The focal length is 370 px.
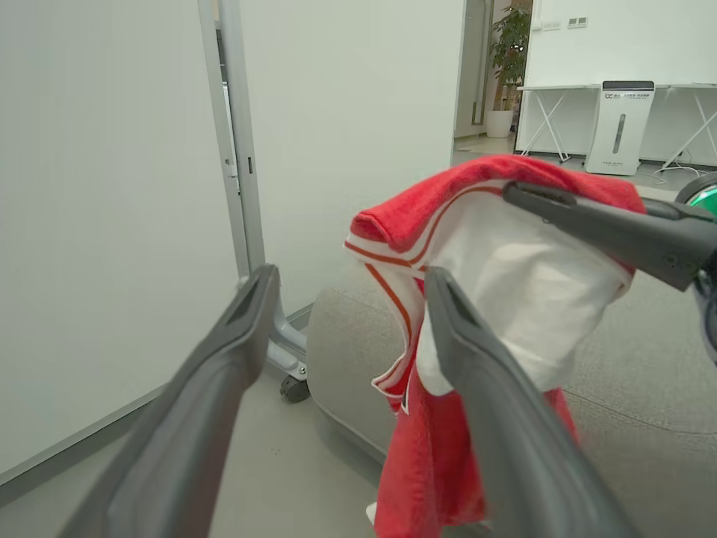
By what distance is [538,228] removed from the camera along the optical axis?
6.50 inches

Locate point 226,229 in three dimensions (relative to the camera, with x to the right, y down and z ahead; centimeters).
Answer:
(-27.7, -8.4, 75.6)

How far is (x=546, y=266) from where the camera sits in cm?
16.3

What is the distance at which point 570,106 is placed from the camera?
3149 mm

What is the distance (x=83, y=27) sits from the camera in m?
0.477

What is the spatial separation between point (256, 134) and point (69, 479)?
734mm

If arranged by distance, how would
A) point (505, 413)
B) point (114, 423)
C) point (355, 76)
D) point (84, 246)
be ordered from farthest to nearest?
point (355, 76)
point (114, 423)
point (84, 246)
point (505, 413)

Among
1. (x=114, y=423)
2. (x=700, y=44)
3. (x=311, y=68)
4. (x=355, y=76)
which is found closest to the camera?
(x=114, y=423)

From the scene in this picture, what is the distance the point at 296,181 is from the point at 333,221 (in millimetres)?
176

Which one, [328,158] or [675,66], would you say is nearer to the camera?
[328,158]

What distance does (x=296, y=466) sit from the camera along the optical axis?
64.8cm

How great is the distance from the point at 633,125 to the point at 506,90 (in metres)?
2.096

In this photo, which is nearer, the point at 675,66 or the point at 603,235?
the point at 603,235

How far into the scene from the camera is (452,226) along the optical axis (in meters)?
0.173

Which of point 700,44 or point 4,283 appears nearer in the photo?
point 4,283

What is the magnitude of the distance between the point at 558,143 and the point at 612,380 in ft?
11.539

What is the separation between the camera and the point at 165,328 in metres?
0.700

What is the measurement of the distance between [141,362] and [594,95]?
3669mm

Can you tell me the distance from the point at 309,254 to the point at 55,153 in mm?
580

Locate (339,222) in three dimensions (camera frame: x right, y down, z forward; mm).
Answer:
(-53, -131, 1021)

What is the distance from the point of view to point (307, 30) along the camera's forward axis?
77.6cm

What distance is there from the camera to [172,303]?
700 mm

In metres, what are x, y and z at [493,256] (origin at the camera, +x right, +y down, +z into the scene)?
(0.062, -0.006, 0.171)
